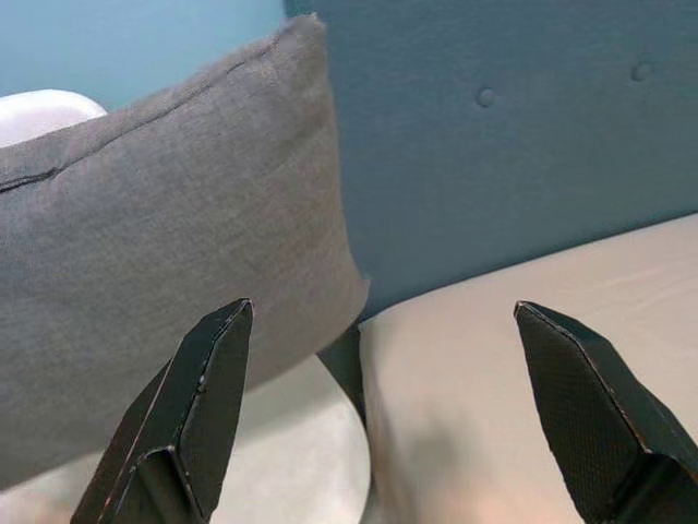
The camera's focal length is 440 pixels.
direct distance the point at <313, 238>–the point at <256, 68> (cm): 8.2
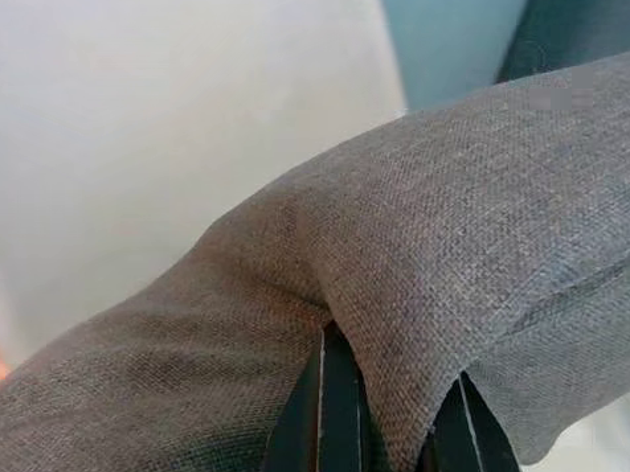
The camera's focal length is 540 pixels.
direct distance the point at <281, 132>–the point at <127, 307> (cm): 27.2
